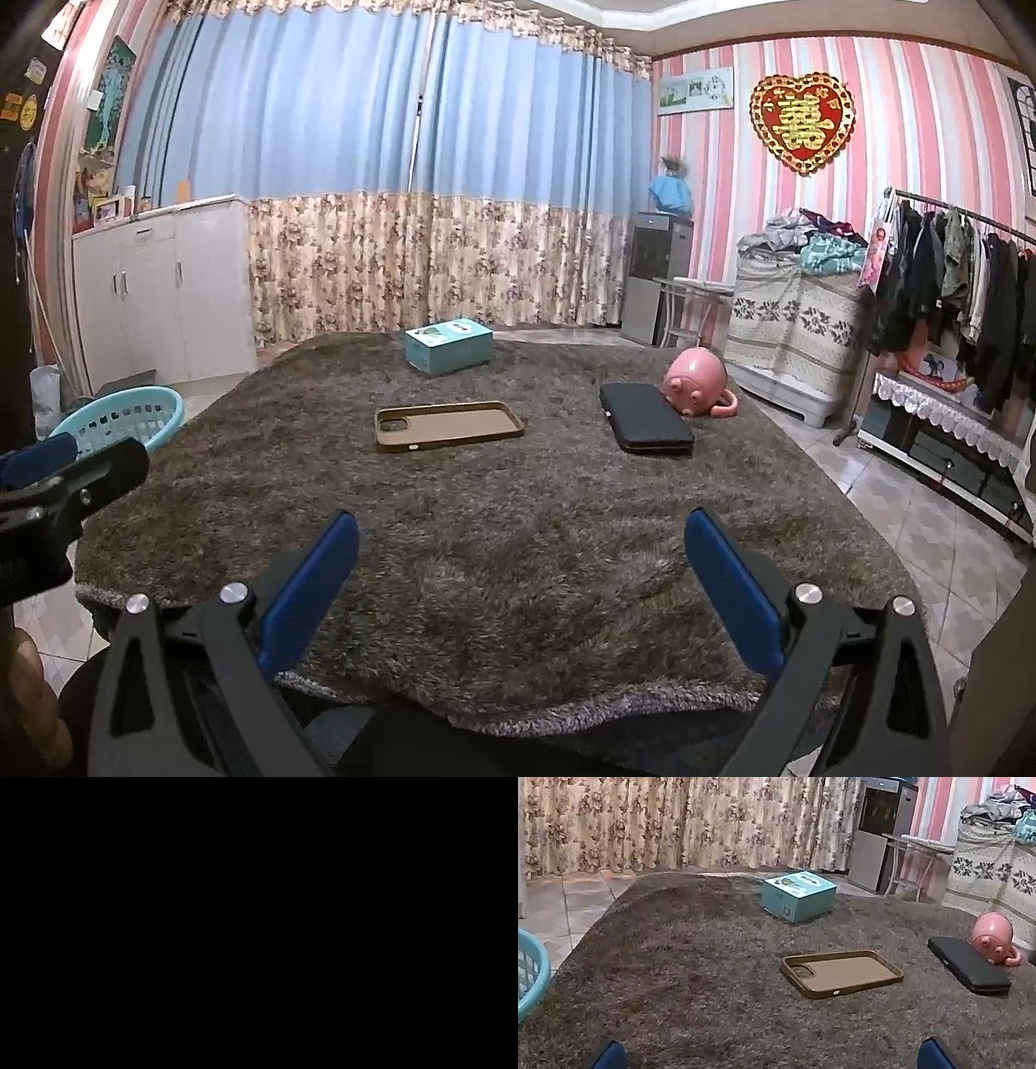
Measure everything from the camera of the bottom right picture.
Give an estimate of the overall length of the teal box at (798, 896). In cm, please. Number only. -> 12.9
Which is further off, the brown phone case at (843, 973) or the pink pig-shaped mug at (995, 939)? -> pink pig-shaped mug
